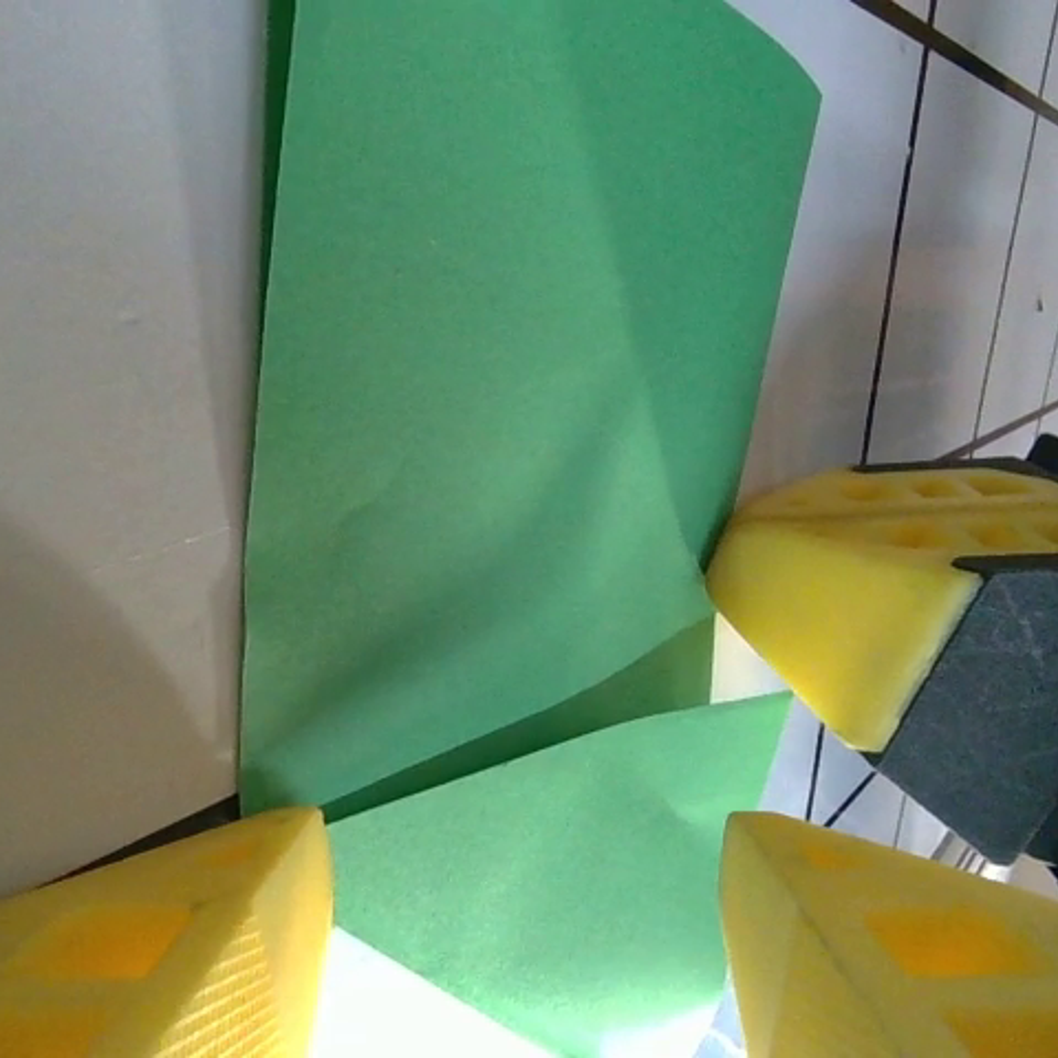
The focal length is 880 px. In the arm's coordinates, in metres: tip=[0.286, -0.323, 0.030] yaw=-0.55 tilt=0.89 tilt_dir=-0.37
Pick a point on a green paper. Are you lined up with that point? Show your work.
Green paper: at (538, 197)
Going straight down, the gripper lands at: (394, 782)
Error right in the image: about 0.026 m
Error up in the image: about 0.067 m
Image right, in the arm's axes = (cos(yaw), sin(yaw)) = (cos(-0.55), sin(-0.55)) = (0.853, -0.523)
Image up, in the arm's axes = (-sin(yaw), cos(yaw)) = (0.523, 0.853)
Move = error right * image right + error up * image up = 0.026 * (0.853, -0.523) + 0.067 * (0.523, 0.853) = (0.057, 0.044) m
Goal = tip + move = (0.286, -0.323) + (0.057, 0.044) = (0.343, -0.279) m
Distance to move = sqrt(0.057^2 + 0.044^2) = 0.072 m
Lined up (within 0.02 m)? 0.072 >= 0.02, so no
